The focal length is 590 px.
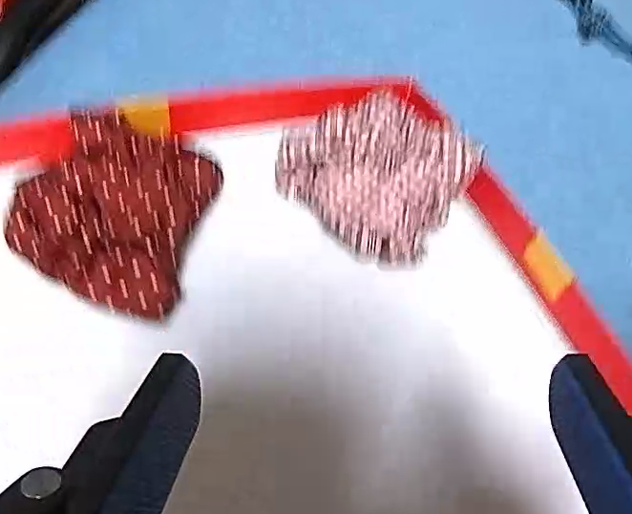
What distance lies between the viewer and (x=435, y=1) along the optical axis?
42.5 centimetres

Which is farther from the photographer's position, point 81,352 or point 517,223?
point 517,223

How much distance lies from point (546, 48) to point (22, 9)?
83.9 cm

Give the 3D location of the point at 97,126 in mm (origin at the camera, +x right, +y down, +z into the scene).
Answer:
(-92, -53, 230)

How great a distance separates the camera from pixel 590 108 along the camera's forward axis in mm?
344

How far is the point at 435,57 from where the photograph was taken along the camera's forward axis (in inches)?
14.32

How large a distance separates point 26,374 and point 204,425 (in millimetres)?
67

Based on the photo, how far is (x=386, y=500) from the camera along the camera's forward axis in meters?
0.171

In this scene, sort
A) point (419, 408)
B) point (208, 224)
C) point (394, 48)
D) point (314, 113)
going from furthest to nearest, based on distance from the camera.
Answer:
point (394, 48)
point (314, 113)
point (208, 224)
point (419, 408)

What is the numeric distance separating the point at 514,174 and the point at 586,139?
2.74 inches

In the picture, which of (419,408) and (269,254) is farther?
(269,254)

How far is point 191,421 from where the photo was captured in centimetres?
11.1

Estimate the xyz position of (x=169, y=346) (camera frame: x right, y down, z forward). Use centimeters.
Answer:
(-5.1, 3.1, 20.0)

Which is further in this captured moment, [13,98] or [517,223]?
[13,98]

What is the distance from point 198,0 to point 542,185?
27.9cm

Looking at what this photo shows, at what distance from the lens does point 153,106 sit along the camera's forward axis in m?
0.254

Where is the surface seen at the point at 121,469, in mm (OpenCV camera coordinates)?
(-30, 32, 81)

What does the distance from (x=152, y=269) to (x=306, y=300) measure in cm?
5.8

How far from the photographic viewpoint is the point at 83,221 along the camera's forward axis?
205 millimetres

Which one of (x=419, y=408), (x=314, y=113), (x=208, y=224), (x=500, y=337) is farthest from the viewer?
(x=314, y=113)

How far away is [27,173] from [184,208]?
91 millimetres

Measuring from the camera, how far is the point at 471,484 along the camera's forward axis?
176 millimetres

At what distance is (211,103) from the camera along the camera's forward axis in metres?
0.268
